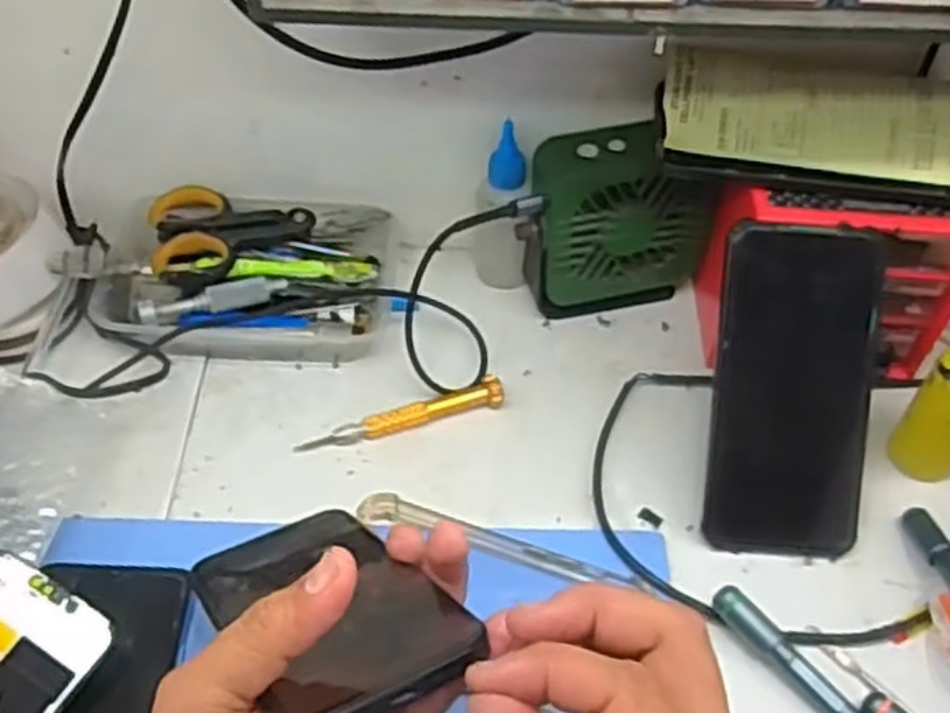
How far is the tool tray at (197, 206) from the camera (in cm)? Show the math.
Edges: (97, 293), (381, 326)
True span across the view ≈ 17.1 cm
Span in the image = √((381 − 97)² + (326 − 293)²) = 286 px
Focal length ≈ 940 px
Depth = focal length × true span ÷ span in the image = 940 × 17.1 ÷ 286 = 56.2 cm
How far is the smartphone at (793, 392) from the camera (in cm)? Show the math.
Edges: (808, 227), (778, 554)
True span across the view ≈ 16.5 cm
Span in the image = √((808 − 778)² + (554 − 227)²) = 328 px
Depth = focal length × true span ÷ span in the image = 940 × 16.5 ÷ 328 = 47.3 cm
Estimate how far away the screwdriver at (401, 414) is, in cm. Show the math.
Edges: (296, 452), (503, 384)
True span across the view ≈ 12.1 cm
Span in the image = √((503 − 296)² + (452 − 384)²) = 218 px
Depth = focal length × true span ÷ span in the image = 940 × 12.1 ÷ 218 = 52.2 cm
